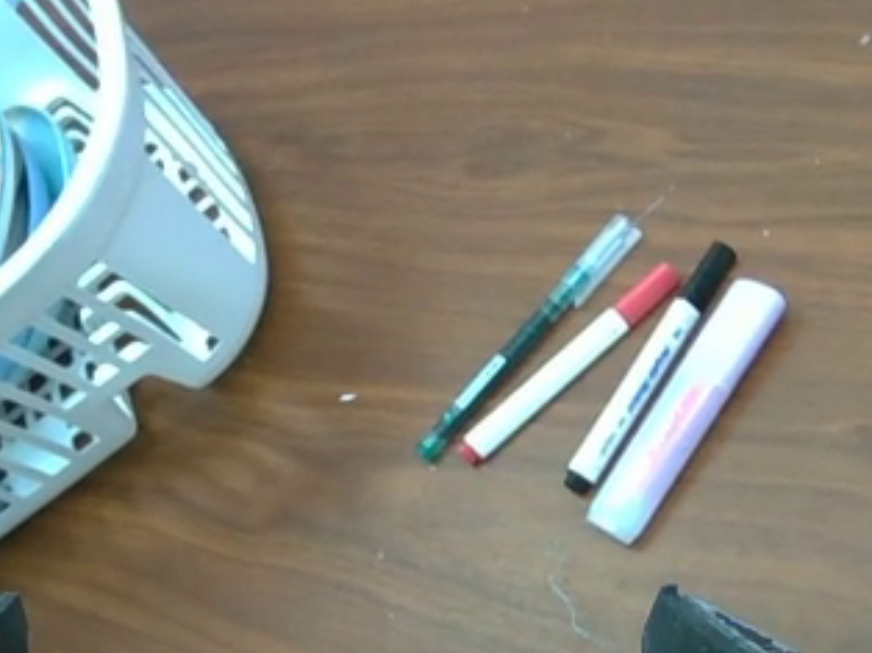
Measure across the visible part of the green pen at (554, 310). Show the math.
Actual size ≈ 14.5 cm
Edge pixels: (425, 459), (634, 220)
Size in pixels = √((634 - 425)² + (459 - 220)²) = 317 px
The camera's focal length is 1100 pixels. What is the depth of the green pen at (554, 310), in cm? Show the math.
Distance from the camera = focal length · actual size / size in pixels = 1100 · 14.5 / 317 = 50.3 cm
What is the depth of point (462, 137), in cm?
57.2
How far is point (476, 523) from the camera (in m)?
0.489
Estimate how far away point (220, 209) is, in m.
0.567
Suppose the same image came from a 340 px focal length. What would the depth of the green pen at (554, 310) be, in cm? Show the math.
Distance from the camera = focal length · actual size / size in pixels = 340 · 14.5 / 317 = 15.6 cm
